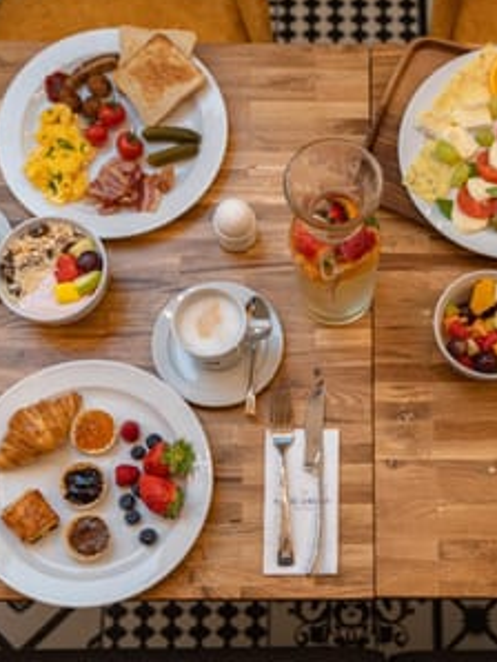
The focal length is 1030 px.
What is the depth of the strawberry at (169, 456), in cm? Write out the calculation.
Edge pixels: (143, 459), (195, 459)
True size parallel to the image plane ~ 7.7 cm
Apparent size = 195 - 143 = 52 px
Depth = focal length * true size / apparent size = 1030 * 7.7 / 52 = 152.5 cm
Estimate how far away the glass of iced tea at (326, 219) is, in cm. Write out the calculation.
Edge pixels: (332, 138), (332, 325)
True size parallel to the image plane ~ 27.1 cm
Apparent size = 325 - 138 = 187 px
Depth = focal length * true size / apparent size = 1030 * 27.1 / 187 = 149.3 cm
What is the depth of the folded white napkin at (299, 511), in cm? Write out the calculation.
Edge pixels: (300, 428), (300, 576)
True size parallel to the image plane ~ 22.2 cm
Apparent size = 576 - 428 = 148 px
Depth = focal length * true size / apparent size = 1030 * 22.2 / 148 = 154.5 cm
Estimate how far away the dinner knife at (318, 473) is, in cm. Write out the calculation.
Edge pixels: (315, 369), (314, 575)
True size parallel to the image plane ~ 31.4 cm
Apparent size = sqrt((315 - 314)**2 + (575 - 369)**2) = 206 px
Depth = focal length * true size / apparent size = 1030 * 31.4 / 206 = 157.0 cm
